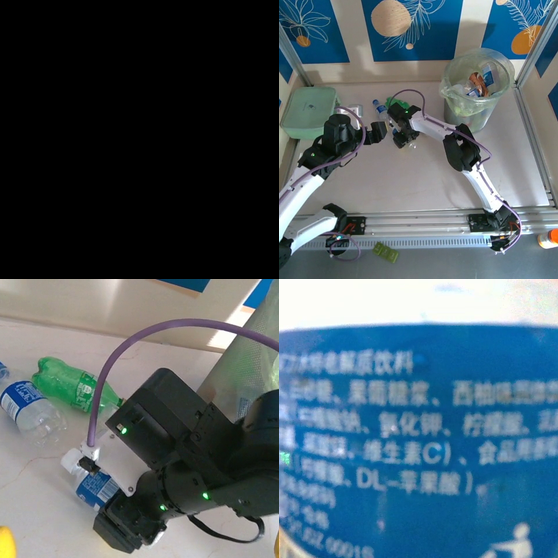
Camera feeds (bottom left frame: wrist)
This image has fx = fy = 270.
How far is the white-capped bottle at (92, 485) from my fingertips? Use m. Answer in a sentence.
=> Right now, the white-capped bottle at (92, 485) is 0.272 meters from the gripper tips.
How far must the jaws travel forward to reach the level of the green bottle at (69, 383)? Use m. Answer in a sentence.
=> Along the gripper's pointing direction, the green bottle at (69, 383) lies ahead of the fingertips by 0.334 meters.
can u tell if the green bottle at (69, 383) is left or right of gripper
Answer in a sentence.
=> Relative to the end effector, the green bottle at (69, 383) falls on the left.
